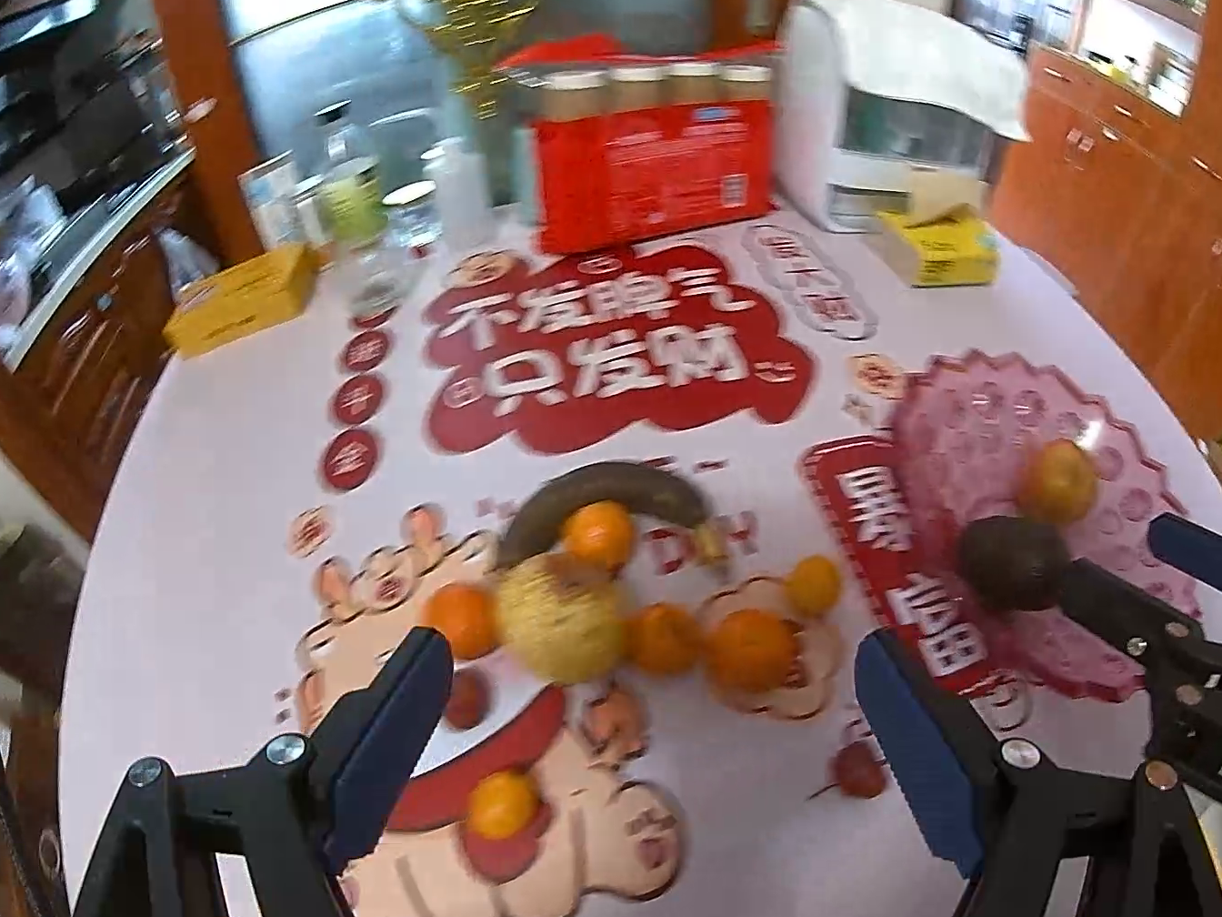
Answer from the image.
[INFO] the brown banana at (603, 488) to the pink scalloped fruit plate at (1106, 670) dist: 33.5 cm
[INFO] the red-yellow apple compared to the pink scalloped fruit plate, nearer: the pink scalloped fruit plate
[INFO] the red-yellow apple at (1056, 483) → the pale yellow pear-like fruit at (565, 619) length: 33.3 cm
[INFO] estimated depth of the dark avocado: 28.8 cm
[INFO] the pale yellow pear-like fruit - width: 6.9 cm
